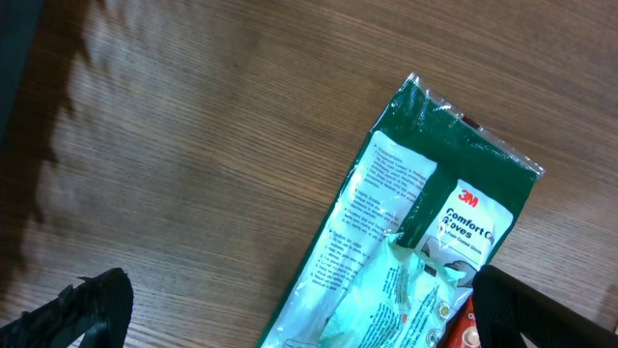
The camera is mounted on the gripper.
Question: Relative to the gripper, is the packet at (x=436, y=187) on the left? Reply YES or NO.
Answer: NO.

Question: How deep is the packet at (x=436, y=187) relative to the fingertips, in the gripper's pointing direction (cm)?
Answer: Around 13.1 cm.

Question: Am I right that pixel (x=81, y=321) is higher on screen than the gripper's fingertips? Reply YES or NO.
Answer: NO.

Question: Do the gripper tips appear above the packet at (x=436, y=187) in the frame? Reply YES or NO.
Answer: NO.

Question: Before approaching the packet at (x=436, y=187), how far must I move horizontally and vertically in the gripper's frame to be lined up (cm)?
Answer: Right 9.3 cm, down 3.6 cm.

